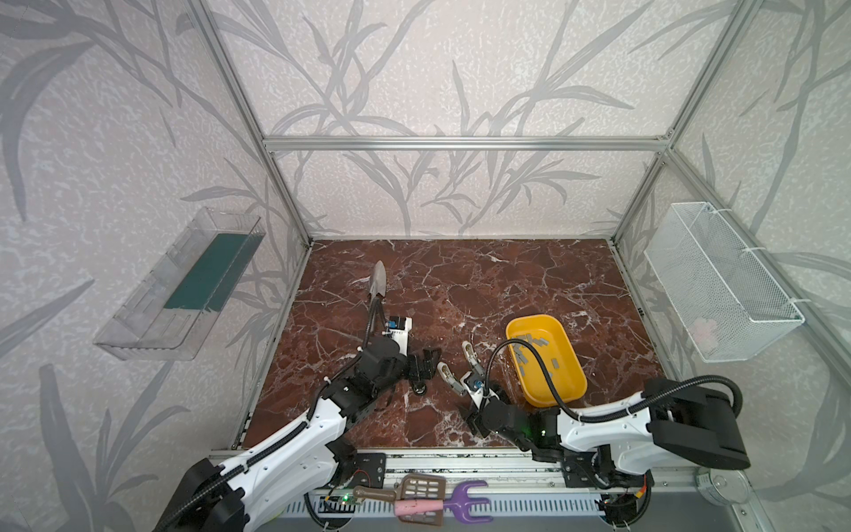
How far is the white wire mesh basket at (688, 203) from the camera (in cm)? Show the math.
Endpoints: (669, 205), (708, 201)
Actual size ≈ 10.0 cm
Apparent size = √((708 - 669)² + (205 - 201)²) = 39 px
Focal length ≈ 330 px
Distance from the camera = focal length × actual size / apparent size = 330 × 10.0 / 39 = 84.6 cm
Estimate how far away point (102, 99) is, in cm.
53.6
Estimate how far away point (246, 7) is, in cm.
72.5
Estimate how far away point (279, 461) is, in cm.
47.0
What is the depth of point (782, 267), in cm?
67.0
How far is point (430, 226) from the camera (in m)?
1.25
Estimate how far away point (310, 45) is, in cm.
78.7
